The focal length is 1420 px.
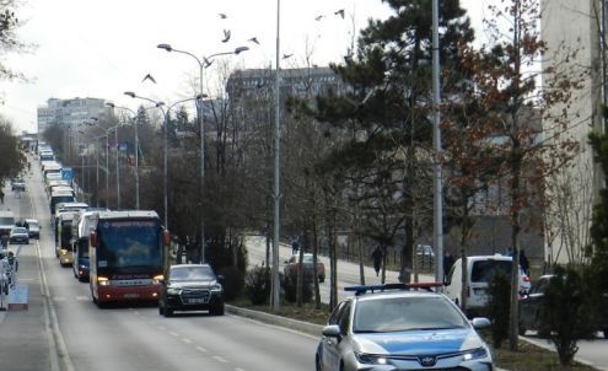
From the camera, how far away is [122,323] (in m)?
44.7

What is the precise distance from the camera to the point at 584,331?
2070 cm

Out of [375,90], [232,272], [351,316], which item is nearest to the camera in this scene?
[351,316]

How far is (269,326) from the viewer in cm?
4142

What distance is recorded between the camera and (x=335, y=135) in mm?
46001

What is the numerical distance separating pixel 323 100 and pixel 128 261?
41.7 feet

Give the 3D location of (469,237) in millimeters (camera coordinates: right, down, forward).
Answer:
(3360, 1057, 28745)

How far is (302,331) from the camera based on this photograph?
38.0 meters

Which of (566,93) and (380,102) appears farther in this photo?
(380,102)

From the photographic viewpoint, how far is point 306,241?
174 feet

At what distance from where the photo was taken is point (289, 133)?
167 feet

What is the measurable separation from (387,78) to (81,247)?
117 ft

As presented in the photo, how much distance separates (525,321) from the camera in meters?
34.0

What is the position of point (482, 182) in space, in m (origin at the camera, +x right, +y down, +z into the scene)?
(3.30, -0.06, 26.33)

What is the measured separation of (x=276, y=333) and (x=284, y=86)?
2750 centimetres

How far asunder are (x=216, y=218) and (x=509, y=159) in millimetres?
37592

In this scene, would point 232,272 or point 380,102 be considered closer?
point 380,102

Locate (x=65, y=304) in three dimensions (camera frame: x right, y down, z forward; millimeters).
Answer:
(-9976, 4965, 59705)

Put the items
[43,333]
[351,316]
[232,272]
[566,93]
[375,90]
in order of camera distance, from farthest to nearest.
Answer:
[232,272] > [375,90] > [43,333] > [566,93] > [351,316]

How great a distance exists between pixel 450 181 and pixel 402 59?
72.3ft

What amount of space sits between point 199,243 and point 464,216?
158 ft

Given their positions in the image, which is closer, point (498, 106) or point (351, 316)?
point (351, 316)

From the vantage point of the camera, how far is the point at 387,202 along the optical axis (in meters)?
42.9
